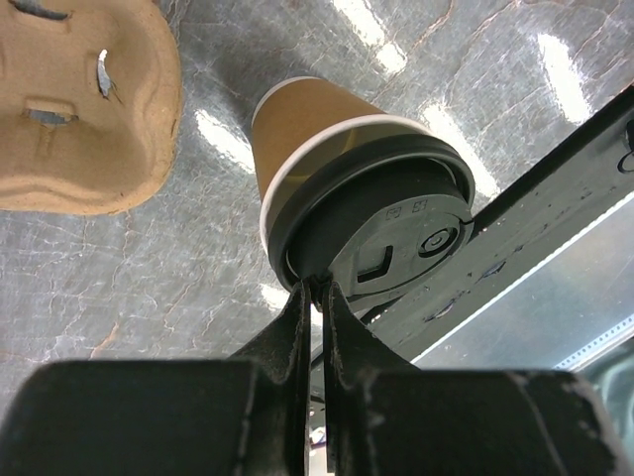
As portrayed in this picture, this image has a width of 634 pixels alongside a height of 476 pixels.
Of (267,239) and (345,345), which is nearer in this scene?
(345,345)

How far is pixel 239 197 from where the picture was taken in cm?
25.3

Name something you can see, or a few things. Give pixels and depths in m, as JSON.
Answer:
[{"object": "black round plastic lid", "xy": [390, 223], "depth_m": 0.134}]

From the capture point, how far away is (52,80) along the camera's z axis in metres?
0.177

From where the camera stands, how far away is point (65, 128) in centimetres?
18.4

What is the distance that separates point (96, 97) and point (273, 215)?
0.117 metres

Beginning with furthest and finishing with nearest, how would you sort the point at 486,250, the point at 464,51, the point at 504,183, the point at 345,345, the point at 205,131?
the point at 486,250 → the point at 504,183 → the point at 464,51 → the point at 205,131 → the point at 345,345

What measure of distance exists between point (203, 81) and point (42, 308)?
0.188 metres

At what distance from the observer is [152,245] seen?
0.254 meters

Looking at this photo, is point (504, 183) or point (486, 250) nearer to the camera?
point (504, 183)

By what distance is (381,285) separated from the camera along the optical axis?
0.166 m

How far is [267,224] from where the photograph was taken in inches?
6.01

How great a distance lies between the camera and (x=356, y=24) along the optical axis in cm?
20.8

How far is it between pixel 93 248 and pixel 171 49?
5.83 inches

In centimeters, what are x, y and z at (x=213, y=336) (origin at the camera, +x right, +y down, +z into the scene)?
(-9.3, 8.3, 33.2)

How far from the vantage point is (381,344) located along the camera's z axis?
0.087m

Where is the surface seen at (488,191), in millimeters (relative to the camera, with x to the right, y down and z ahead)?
(142, -40, 330)

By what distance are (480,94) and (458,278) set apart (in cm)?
19.4
